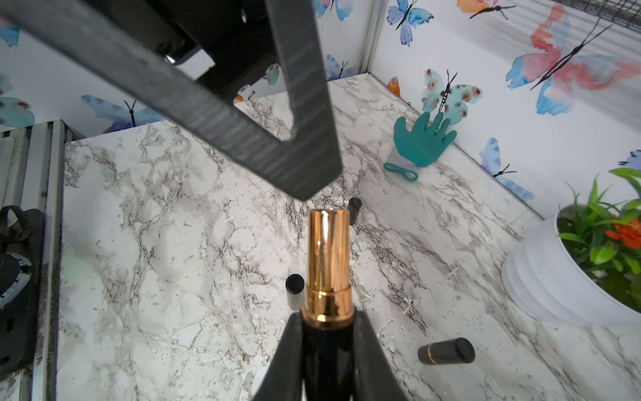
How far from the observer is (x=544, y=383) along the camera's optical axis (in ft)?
0.89

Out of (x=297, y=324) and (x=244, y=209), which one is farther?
(x=244, y=209)

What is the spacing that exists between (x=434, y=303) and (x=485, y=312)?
7.2 cm

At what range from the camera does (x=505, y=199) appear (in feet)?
1.44

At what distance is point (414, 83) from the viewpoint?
591 millimetres

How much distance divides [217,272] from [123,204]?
19.4 cm

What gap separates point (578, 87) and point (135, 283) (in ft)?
2.30

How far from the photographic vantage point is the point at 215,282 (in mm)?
298

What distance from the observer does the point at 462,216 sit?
0.40m

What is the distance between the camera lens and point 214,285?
29.5 cm

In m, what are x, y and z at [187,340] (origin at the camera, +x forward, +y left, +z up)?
(0.259, 0.155, -0.152)

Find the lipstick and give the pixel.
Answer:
(328, 254)

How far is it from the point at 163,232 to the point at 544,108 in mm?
658

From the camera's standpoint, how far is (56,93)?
40.6 centimetres

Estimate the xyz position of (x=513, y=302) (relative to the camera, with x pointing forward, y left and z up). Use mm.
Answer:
(324, -277, -140)

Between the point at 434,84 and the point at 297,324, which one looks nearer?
the point at 297,324

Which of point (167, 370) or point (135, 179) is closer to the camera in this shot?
point (167, 370)

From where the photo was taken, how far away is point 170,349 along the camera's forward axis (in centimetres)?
25.3
